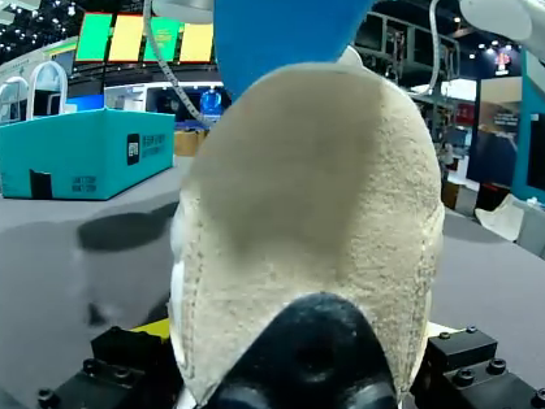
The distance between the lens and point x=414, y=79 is 246.4 centimetres.
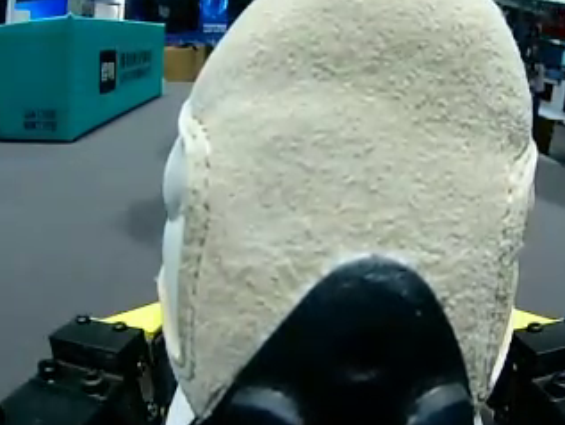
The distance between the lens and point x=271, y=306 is 5.8 centimetres.
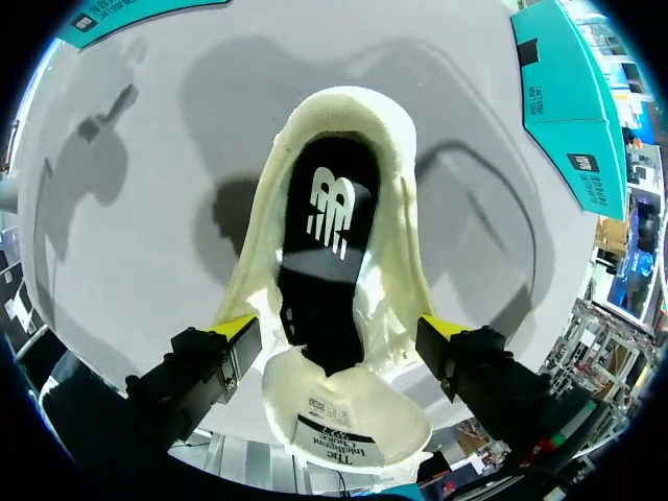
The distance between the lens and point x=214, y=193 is 16.3 centimetres.
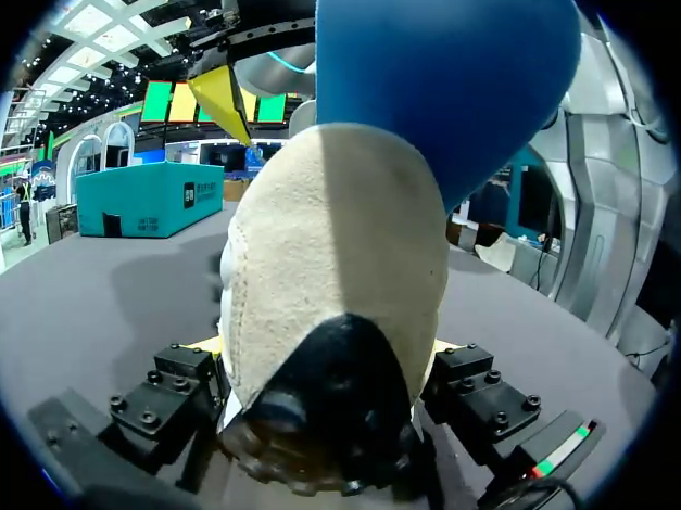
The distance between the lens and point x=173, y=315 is 15.0 centimetres.
